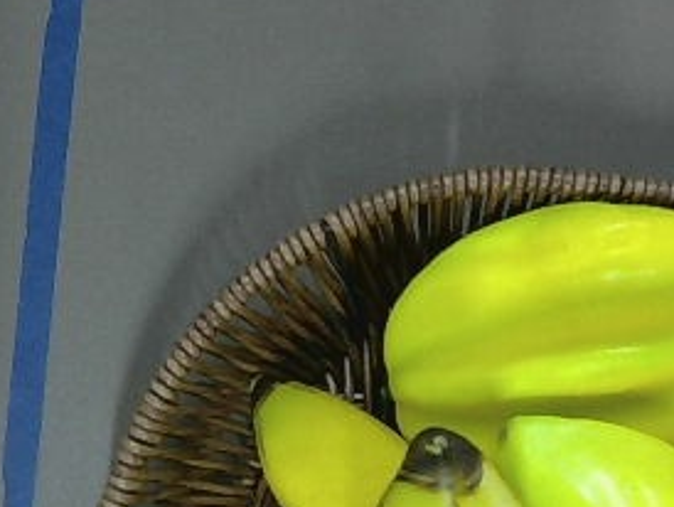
Query: The woven basket at <198, 404> — depth?
Result: 31.2 centimeters
Query: The yellow starfruit at <581, 306> — depth?
Result: 28.5 centimeters
Query: The spot at <158, 296> — depth?
Result: 33.4 centimeters
Query: The spot at <365, 8> — depth?
Result: 33.4 centimeters
Query: The spot at <539, 141> — depth?
Result: 34.4 centimeters
